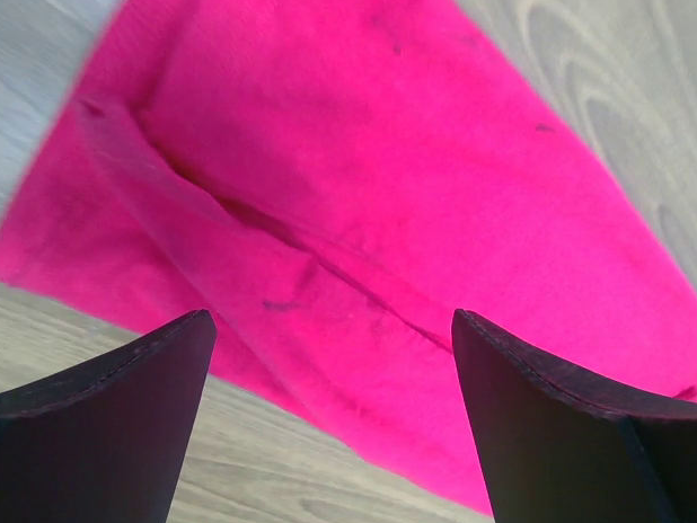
Q1. What distance is the spot at (614, 228) from the camera at?
A1. 0.256 meters

Q2. Guess how far the spot at (90, 451) is from the lens.
A2. 0.079 meters

Q3. What's the distance from my viewpoint to the spot at (669, 136)?
A3. 0.243 meters

Q4. If you measured straight from the spot at (117, 484) to the spot at (614, 228) with a ruler, what would you get?
A4. 0.271 meters

